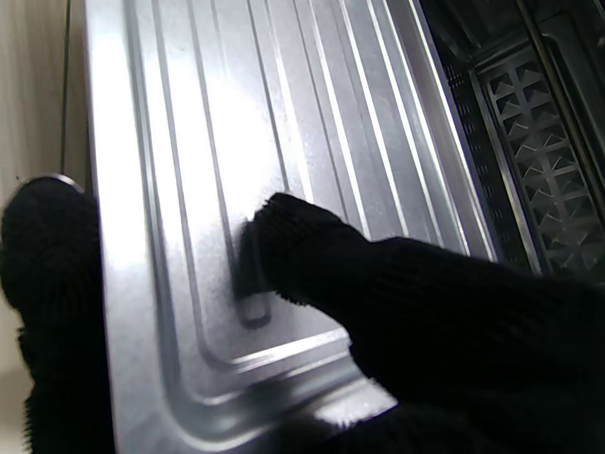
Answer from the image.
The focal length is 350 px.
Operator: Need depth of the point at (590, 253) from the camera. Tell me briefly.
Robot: The distance from the camera to the point at (590, 253) is 0.264 m.
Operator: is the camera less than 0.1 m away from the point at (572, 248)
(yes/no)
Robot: No.
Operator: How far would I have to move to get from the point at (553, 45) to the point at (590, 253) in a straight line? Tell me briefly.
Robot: The point at (553, 45) and the point at (590, 253) sit about 0.166 m from each other.
